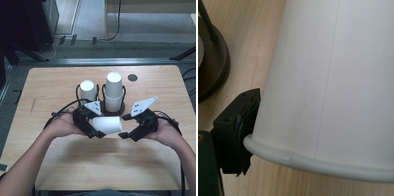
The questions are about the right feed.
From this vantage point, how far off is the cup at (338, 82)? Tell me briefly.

Approximately 0.053 m.

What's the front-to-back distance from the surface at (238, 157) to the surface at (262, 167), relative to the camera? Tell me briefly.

0.095 m.

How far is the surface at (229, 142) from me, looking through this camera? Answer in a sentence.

The surface at (229, 142) sits about 0.068 m away.

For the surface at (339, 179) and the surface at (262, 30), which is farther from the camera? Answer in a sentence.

The surface at (262, 30) is further.

